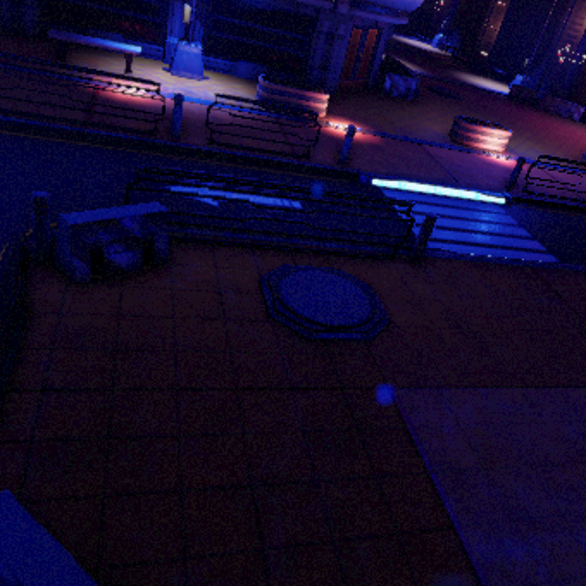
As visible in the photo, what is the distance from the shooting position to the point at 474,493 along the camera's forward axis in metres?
6.25

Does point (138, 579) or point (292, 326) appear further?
point (292, 326)

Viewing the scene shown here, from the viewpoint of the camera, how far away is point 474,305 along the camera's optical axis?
9892 mm

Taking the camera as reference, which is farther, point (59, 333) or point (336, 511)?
point (59, 333)

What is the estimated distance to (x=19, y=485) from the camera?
537 cm

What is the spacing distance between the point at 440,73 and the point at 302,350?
101 ft

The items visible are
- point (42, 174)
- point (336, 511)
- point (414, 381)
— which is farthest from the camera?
point (42, 174)

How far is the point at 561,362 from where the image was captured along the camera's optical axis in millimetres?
8908

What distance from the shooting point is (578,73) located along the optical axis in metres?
31.2

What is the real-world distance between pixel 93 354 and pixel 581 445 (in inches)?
256

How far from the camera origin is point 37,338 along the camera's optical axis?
22.9 ft

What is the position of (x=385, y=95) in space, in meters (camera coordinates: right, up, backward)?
(4.13, 8.69, -23.71)

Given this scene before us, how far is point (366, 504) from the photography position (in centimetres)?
587

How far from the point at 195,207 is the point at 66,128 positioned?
3863 millimetres

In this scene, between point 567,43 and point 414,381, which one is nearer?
point 414,381

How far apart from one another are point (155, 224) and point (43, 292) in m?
1.80

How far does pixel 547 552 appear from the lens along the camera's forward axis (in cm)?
577

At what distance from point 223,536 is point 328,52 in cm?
1879

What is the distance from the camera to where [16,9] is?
1776 cm

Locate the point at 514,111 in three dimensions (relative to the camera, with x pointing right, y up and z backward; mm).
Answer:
(12022, 9826, -28459)

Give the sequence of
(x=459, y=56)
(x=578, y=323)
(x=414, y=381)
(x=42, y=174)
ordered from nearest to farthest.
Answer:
(x=414, y=381) → (x=578, y=323) → (x=42, y=174) → (x=459, y=56)

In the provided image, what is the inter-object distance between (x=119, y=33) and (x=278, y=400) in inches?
656

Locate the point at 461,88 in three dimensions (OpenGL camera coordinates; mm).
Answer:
(9681, 11683, -30387)
